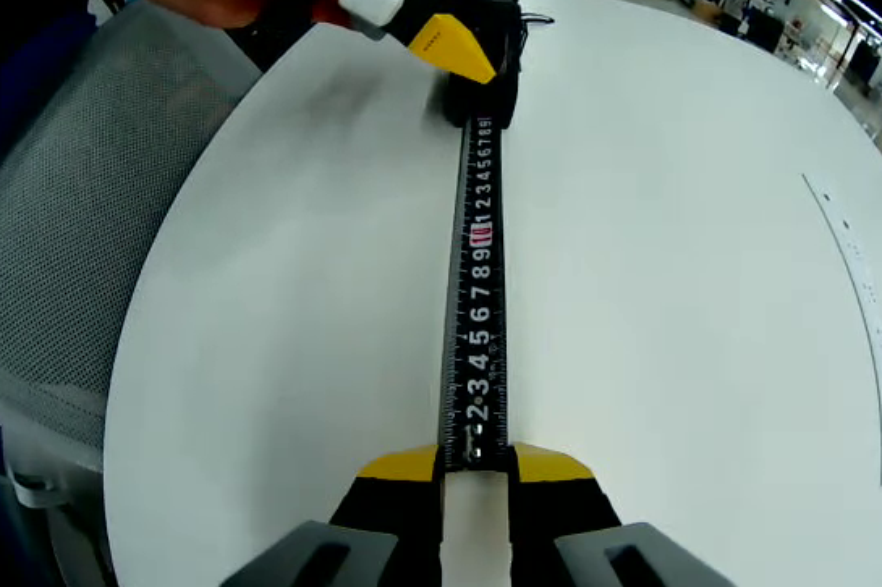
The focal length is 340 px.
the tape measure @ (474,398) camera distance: 11.8cm
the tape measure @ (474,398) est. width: 2.2cm
